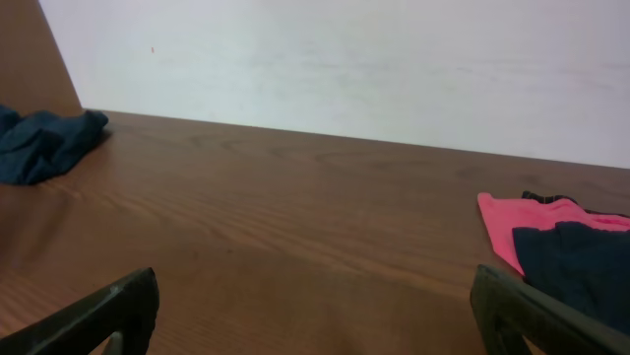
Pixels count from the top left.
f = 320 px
If the end effector travels 13 cm straight along where it's pointed, does it stop short of the navy garment at pixel 574,256? Return a boolean. Answer: true
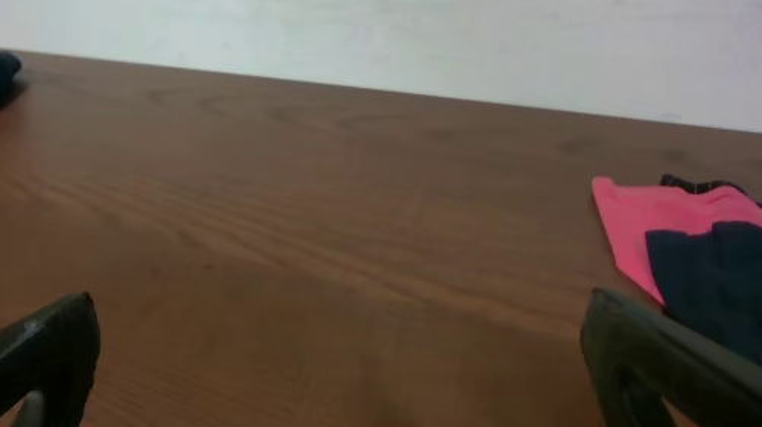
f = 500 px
If the end effector travels 30 cm straight along where it's pointed, does it stop short of the garment at pixel 741,274? Return a boolean. Answer: false
